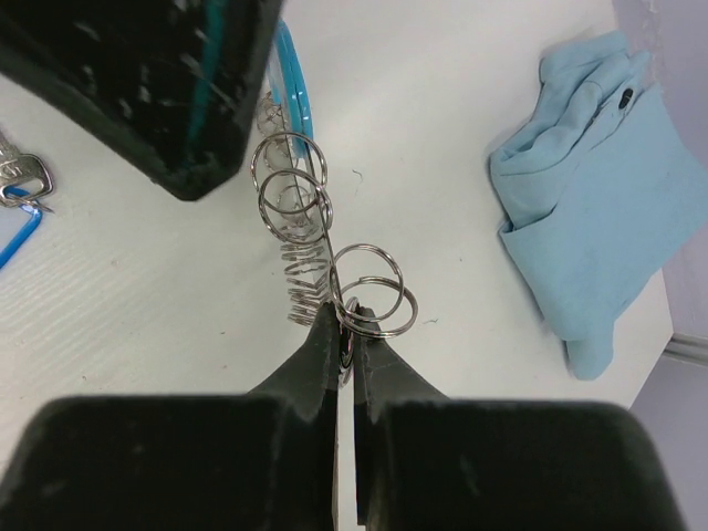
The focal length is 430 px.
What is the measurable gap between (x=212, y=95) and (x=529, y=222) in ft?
1.16

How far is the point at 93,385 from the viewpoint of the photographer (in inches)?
8.54

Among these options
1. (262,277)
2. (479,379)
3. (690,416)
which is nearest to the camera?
(262,277)

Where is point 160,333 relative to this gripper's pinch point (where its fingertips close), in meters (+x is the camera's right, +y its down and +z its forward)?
(-0.103, 0.019, 0.083)

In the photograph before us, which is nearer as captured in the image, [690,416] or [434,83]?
[434,83]

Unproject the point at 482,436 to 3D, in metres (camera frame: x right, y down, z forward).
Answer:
(0.010, 0.013, 0.033)

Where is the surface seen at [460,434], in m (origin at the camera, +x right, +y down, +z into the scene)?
(0.008, 0.013, 0.033)

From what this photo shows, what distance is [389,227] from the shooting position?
316 millimetres

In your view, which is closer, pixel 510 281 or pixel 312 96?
pixel 312 96

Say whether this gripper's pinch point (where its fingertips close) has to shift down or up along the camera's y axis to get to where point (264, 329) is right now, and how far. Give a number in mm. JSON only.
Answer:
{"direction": "down", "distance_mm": 22}

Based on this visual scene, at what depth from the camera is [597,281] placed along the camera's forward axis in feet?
1.33

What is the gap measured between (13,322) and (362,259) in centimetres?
19.7

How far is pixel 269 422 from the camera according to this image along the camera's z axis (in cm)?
3.3

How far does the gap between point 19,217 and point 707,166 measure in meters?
0.67

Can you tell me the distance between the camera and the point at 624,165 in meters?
0.41

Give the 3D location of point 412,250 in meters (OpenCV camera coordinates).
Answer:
(0.044, -0.013, 0.331)

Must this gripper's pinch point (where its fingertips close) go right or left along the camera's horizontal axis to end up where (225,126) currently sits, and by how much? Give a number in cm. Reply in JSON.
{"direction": "left", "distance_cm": 1.8}

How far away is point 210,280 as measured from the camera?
24.5cm

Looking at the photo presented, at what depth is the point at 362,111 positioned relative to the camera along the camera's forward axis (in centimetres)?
29.2

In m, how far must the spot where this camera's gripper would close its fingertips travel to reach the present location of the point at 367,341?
0.04

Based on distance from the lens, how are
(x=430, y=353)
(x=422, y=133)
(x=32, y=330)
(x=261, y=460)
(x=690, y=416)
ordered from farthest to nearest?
(x=690, y=416) > (x=430, y=353) > (x=422, y=133) > (x=32, y=330) > (x=261, y=460)

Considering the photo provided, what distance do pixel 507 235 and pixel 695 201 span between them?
243 mm

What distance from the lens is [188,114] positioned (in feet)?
0.20

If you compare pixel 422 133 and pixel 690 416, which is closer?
pixel 422 133

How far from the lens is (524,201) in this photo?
0.36 meters

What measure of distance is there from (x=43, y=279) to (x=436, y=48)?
29.6 cm

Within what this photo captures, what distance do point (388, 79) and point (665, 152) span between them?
0.32 meters
